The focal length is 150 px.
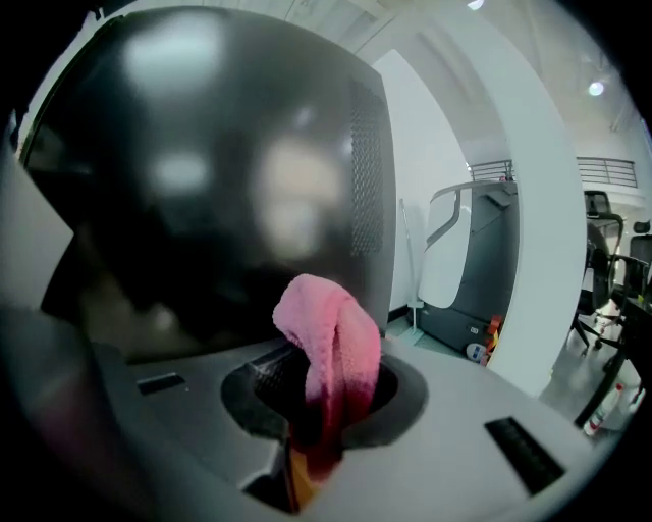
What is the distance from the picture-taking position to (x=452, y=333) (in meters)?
0.74

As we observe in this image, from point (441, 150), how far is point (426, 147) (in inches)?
21.70

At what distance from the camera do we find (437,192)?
0.92 metres

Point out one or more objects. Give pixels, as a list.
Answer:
- treadmill (480,265)
- cloth (328,352)
- glossy fridge wall (224,172)

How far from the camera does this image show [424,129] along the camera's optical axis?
1283 millimetres

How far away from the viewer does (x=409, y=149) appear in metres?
1.13

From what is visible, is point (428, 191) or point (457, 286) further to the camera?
point (428, 191)

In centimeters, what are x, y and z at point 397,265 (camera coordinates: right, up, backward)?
(58.4, -6.1, -115.1)

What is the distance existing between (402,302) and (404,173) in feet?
3.62

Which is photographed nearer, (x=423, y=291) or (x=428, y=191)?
(x=423, y=291)

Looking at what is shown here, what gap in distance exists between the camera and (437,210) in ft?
3.00

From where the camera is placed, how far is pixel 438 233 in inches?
35.74

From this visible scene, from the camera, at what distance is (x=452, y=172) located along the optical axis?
170.8 centimetres

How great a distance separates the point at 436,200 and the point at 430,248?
1.139ft

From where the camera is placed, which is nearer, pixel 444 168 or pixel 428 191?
pixel 428 191

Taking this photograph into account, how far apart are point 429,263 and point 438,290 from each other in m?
0.20

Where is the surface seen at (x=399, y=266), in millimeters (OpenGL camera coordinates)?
(610, -70, -1165)

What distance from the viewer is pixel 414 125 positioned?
3.860ft
